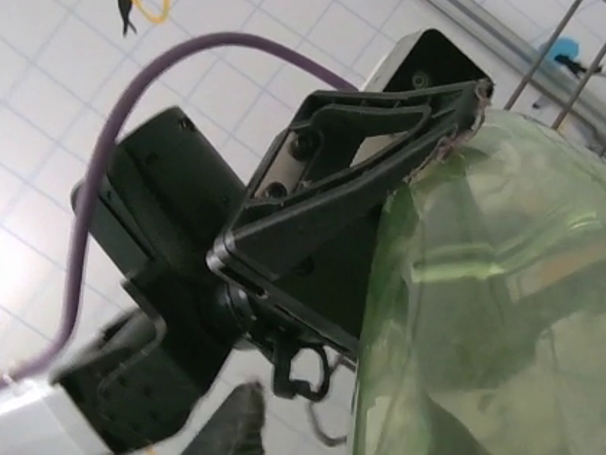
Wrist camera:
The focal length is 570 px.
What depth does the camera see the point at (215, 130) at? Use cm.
The point at (215, 130) sits about 76.3 centimetres away.
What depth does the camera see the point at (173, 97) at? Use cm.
The point at (173, 97) sits about 75.7 centimetres away.
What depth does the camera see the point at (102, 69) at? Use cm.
The point at (102, 69) sits about 75.2 centimetres away.
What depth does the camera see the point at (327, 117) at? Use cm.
The point at (327, 117) sits about 17.9 centimetres away.
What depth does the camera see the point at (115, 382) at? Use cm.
The point at (115, 382) sits about 28.4 centimetres away.
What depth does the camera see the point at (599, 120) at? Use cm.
The point at (599, 120) sits about 75.9 centimetres away.
